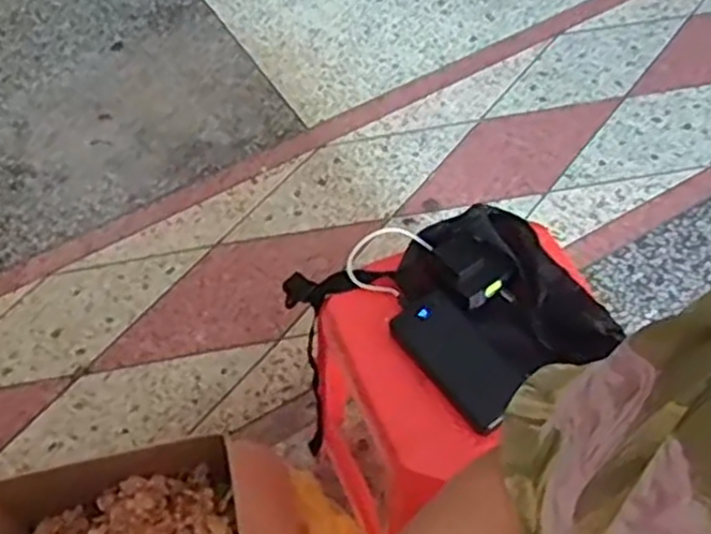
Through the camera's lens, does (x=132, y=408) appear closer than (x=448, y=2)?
Yes

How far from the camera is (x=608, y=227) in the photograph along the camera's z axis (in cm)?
152.6

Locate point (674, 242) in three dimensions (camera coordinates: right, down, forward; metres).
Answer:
(0.605, -0.046, 1.501)

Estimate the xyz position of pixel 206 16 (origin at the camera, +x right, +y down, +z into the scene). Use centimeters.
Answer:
(-37.3, -62.7, 203.9)

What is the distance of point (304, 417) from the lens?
4.430 ft

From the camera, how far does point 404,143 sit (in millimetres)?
1728

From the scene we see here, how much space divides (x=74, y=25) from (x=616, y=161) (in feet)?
4.460

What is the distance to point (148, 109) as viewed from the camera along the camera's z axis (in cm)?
185.6

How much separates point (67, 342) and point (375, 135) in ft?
2.510

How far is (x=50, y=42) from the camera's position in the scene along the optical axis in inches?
79.44

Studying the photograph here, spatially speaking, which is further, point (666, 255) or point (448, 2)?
point (448, 2)

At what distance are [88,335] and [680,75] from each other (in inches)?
55.65

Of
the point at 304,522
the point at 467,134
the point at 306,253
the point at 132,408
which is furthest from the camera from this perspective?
the point at 467,134

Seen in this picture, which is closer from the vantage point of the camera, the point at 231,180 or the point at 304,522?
the point at 304,522

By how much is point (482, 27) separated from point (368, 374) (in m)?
1.345

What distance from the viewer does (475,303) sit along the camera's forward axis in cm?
85.2

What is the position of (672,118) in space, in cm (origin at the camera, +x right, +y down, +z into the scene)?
(68.1, -31.8, 170.3)

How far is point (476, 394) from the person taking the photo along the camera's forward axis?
80.6 cm

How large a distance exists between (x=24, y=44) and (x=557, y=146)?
1.328 meters

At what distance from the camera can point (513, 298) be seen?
85.7cm

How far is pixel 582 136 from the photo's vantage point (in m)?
1.704

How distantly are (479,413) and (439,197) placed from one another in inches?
33.91

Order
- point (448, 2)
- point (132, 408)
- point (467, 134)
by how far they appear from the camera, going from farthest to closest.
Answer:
point (448, 2), point (467, 134), point (132, 408)
